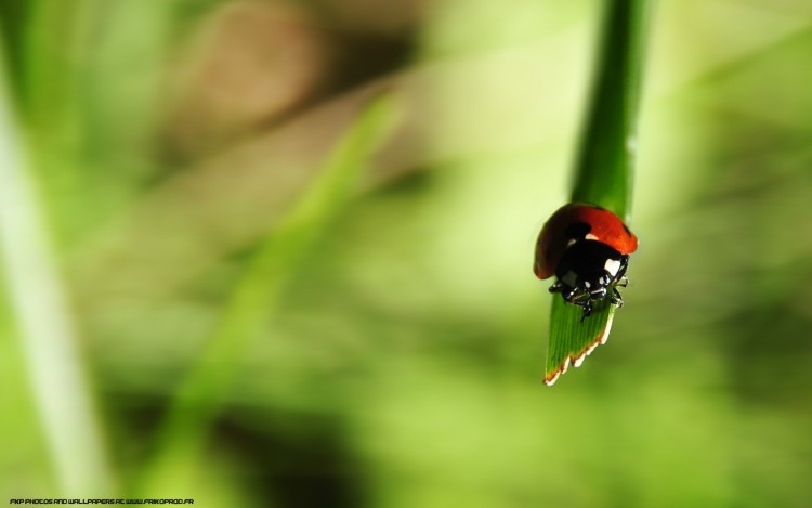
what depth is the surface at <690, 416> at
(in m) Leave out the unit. 0.069
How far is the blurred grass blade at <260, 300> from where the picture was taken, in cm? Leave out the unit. 6.8
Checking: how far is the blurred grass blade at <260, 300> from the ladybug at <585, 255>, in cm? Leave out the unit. 2.3
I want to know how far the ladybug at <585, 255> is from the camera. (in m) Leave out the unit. 0.057
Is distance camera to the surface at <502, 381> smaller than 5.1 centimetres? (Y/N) N
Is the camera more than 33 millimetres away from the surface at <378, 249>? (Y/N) Y
